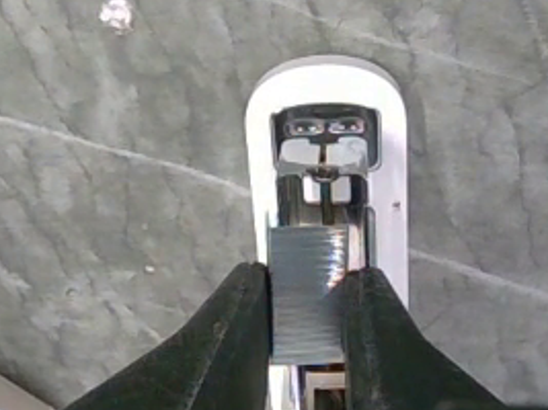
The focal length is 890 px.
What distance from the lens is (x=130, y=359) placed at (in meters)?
0.20

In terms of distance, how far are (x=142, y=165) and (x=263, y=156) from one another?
26 millimetres

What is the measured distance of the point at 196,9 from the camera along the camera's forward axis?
164mm

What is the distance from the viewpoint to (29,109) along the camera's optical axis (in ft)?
0.58

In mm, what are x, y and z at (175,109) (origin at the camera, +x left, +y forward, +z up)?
(19, 174, 19)

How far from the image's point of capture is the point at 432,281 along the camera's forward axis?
18.8cm

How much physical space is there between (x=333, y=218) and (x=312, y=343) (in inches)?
1.05

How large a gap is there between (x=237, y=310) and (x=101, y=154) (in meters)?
0.07

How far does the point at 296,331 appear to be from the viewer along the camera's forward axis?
0.15m

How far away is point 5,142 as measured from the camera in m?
0.18

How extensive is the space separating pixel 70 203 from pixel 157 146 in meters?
0.02

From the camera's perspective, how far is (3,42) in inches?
6.72

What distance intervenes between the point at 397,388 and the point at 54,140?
109mm

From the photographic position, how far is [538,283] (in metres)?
0.19

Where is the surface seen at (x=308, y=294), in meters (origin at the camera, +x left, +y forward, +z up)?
(-0.006, 0.149, -0.015)

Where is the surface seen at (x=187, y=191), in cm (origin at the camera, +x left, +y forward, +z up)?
(1.7, 18.3, 0.3)

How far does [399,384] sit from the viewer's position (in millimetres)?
92

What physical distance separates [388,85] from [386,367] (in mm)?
74
